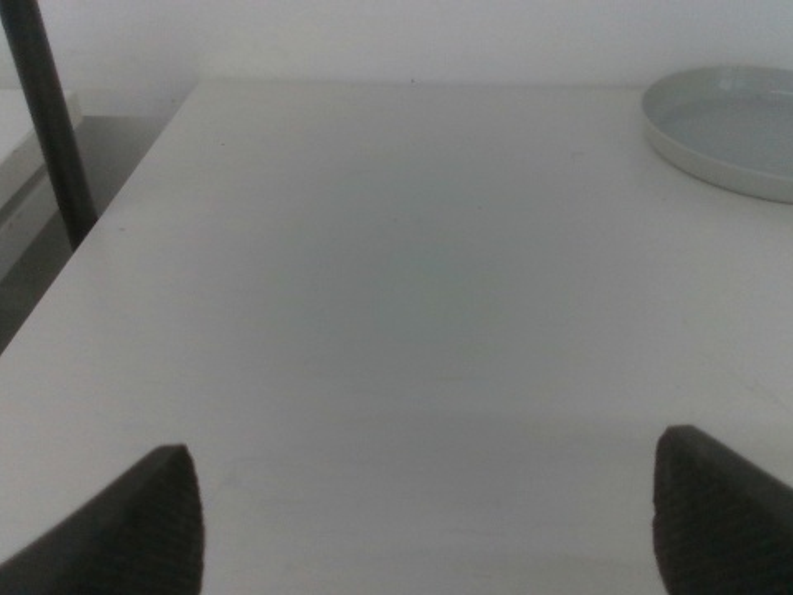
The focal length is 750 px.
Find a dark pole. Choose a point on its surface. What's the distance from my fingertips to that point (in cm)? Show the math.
Where the fingertips would meet: at (441, 480), depth ~ 11.9 cm
Dark pole: at (47, 114), depth ~ 39.1 cm
Forward = object depth - fingertip depth = 39.1 - 11.9 = 27.2 cm
Right of the fingertips ~ -19.7 cm
Down from the fingertips ~ -12.6 cm
Straight-line distance = sqrt(forward**2 + right**2 + down**2) = sqrt(27.2**2 + (-19.7)**2 + (-12.6)**2) = 35.9 cm
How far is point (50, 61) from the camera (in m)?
0.383
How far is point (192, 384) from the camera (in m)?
0.323
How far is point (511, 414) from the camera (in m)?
0.308
